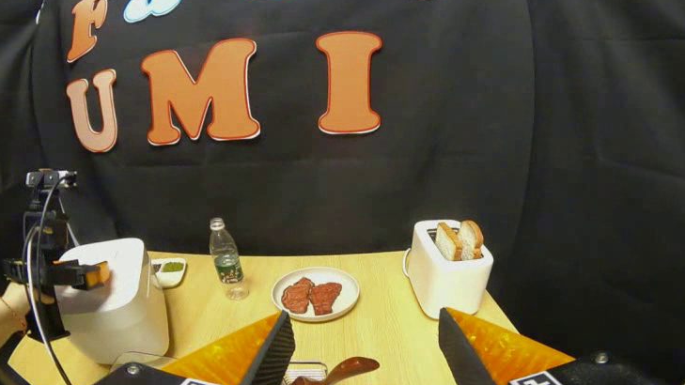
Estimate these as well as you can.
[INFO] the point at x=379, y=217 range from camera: 34 in
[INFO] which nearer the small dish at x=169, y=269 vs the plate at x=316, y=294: the plate
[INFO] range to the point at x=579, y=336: 22 in
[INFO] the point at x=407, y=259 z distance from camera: 32 in
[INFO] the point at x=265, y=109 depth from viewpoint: 29 in
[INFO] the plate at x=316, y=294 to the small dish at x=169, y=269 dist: 18 in
